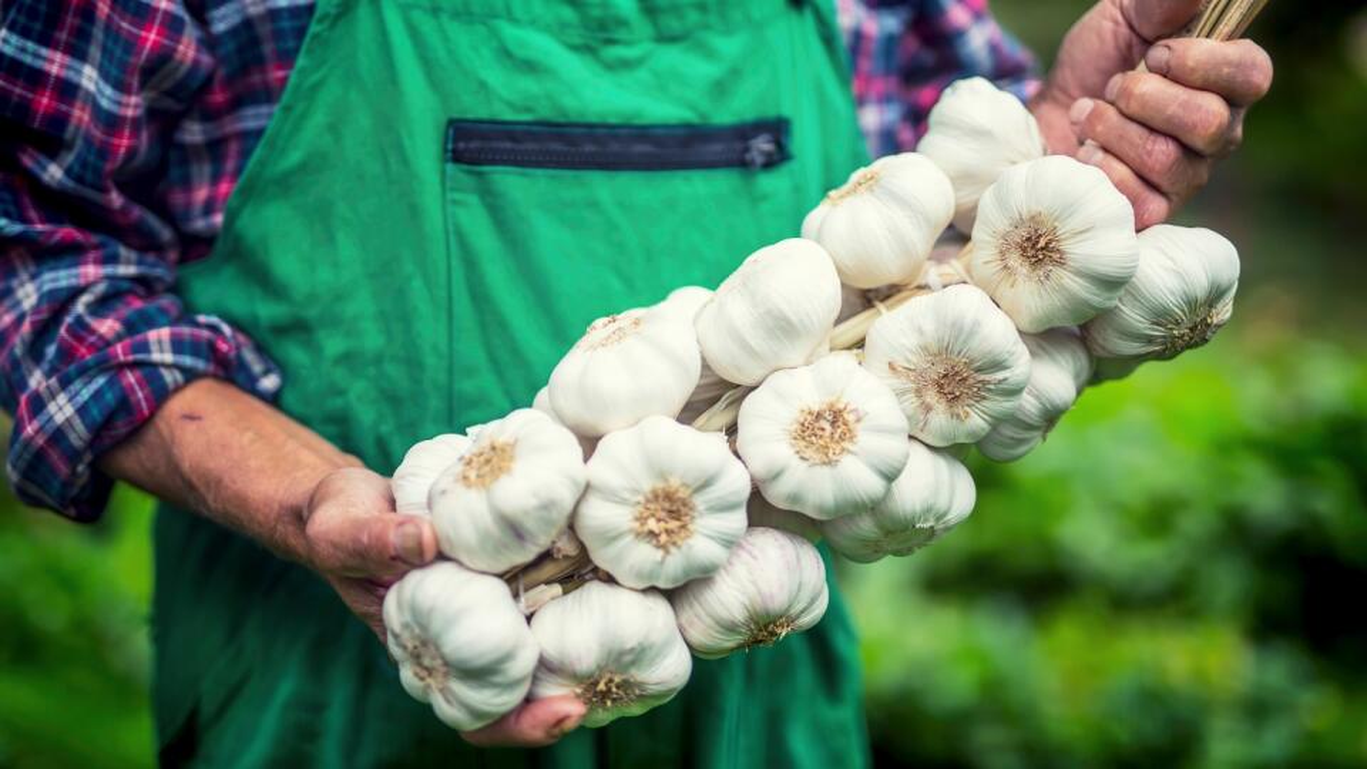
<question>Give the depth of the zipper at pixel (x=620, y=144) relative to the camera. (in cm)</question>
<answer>Approximately 80.5 cm.</answer>
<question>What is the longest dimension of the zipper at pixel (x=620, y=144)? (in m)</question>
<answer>Approximately 0.145 m.</answer>
